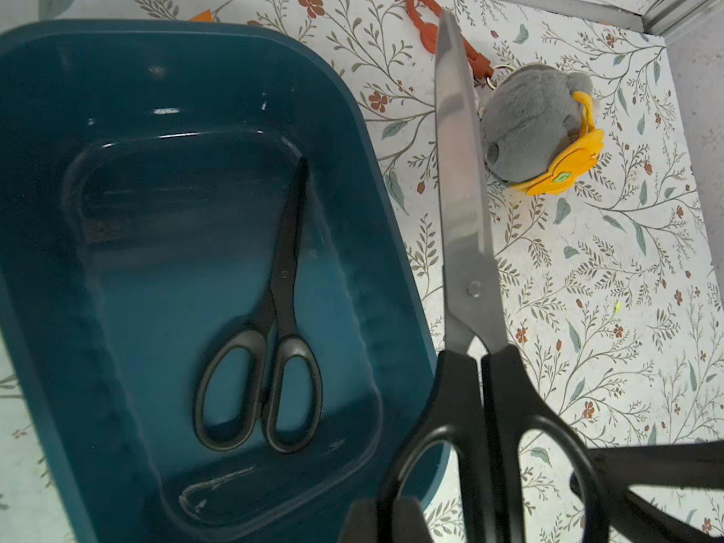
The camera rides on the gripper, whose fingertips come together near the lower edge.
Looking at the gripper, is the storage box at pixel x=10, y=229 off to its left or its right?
For the storage box at pixel x=10, y=229, it's left.
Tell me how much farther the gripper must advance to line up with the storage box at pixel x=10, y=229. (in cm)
Estimated 8.3cm.
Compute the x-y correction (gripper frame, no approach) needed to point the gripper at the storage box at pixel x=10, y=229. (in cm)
It's 15.6cm left and 5.1cm up in the gripper's frame.
